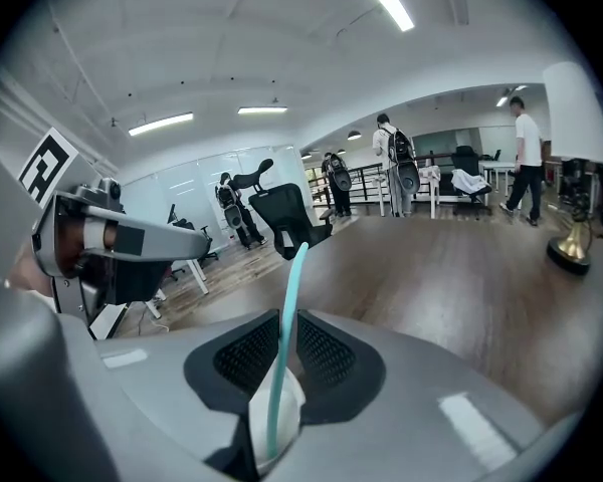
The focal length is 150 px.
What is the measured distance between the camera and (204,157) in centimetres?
297.2

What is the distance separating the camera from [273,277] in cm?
38.3

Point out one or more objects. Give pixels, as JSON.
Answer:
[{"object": "straw", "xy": [287, 306]}]

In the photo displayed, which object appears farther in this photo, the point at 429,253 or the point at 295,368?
the point at 429,253

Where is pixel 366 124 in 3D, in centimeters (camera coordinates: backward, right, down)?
(-322.4, 174.7, -303.7)

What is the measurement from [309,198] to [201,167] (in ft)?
10.596

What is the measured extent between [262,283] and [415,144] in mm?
4914

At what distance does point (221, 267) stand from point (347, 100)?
455.8 centimetres

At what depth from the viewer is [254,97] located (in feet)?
8.519

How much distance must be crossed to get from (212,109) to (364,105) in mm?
3472

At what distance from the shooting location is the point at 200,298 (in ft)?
5.578

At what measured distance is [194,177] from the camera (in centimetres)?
296.3

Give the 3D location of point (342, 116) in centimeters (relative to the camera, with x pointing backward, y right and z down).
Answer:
(-306.4, 105.4, -305.0)

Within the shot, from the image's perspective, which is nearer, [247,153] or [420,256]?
[420,256]

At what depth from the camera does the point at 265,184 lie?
4.027m

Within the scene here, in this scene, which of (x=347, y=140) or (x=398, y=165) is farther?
(x=347, y=140)

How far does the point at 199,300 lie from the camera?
5.450 ft

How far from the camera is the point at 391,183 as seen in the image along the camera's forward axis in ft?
6.177
